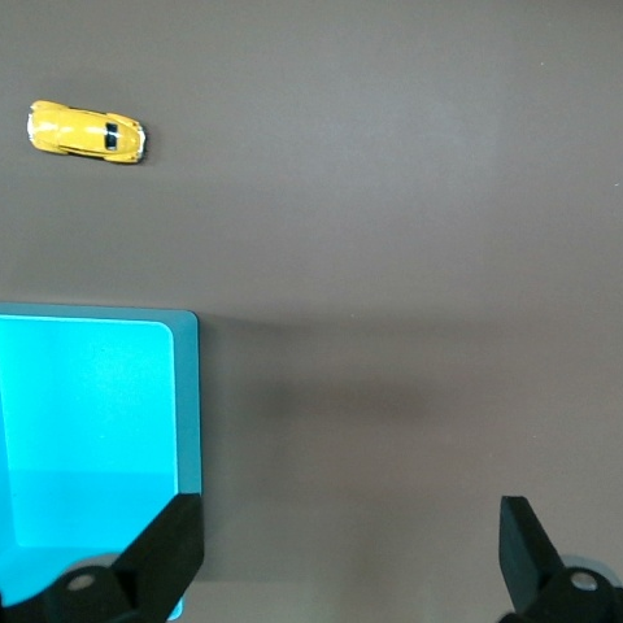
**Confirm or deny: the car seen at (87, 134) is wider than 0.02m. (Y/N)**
Y

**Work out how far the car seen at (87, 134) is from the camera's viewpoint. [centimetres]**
About 49cm

